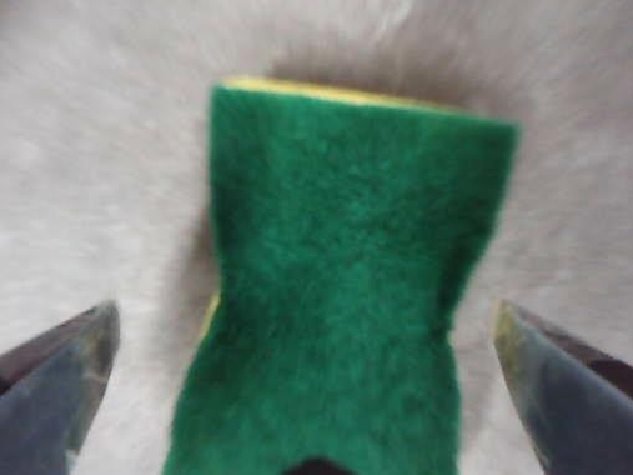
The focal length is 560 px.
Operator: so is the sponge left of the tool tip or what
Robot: No
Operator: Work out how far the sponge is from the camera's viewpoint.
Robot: Roughly 4.7 in
